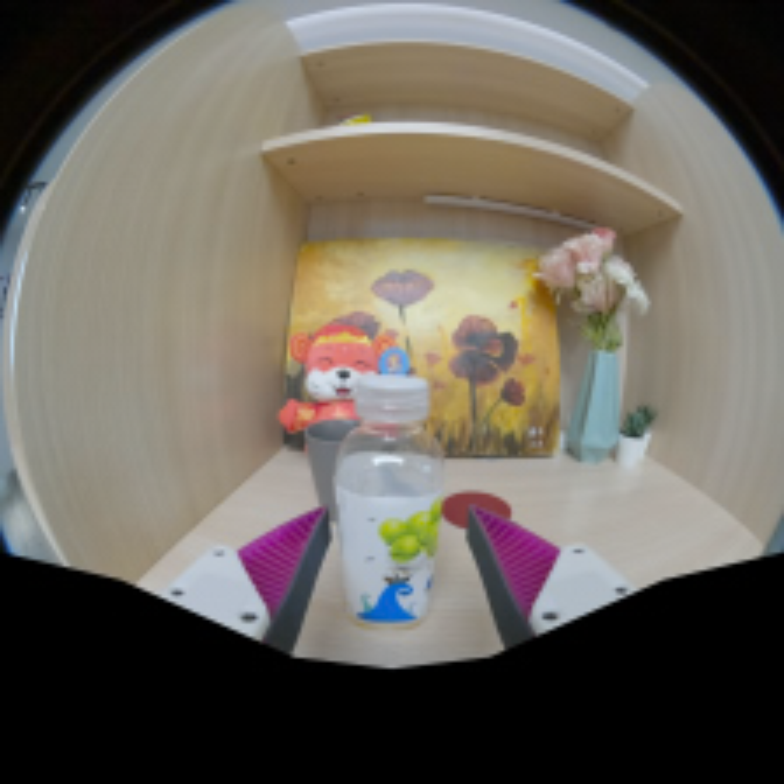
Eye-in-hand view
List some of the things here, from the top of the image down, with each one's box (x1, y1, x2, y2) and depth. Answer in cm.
- pink and white flowers: [536, 228, 651, 350]; 36.7 cm
- poppy flower painting: [287, 238, 560, 458]; 51.6 cm
- red tiger figurine: [280, 322, 396, 434]; 42.9 cm
- light blue vase: [567, 350, 620, 462]; 44.8 cm
- clear plastic bottle: [336, 374, 444, 626]; 15.5 cm
- small potted plant: [616, 406, 658, 469]; 42.2 cm
- gray cup: [304, 420, 360, 522]; 35.5 cm
- red round coaster: [441, 490, 511, 528]; 35.2 cm

